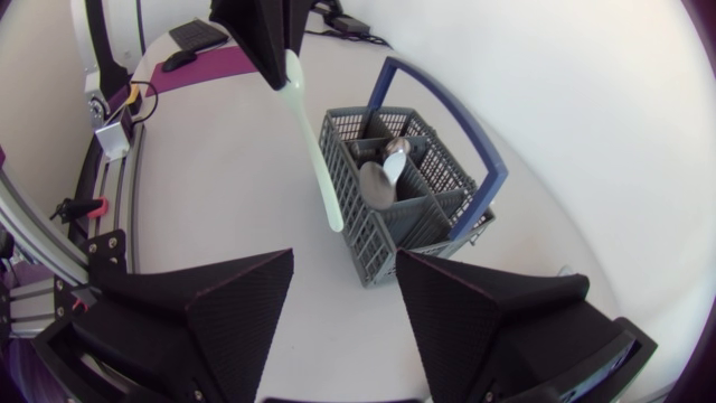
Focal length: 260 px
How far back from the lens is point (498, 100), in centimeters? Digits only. 63.5
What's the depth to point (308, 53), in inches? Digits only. 29.9
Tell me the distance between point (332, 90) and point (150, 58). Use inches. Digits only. 28.5
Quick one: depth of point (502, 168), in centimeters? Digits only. 17.9
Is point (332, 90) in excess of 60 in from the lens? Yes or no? no
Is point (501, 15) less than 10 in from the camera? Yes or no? no
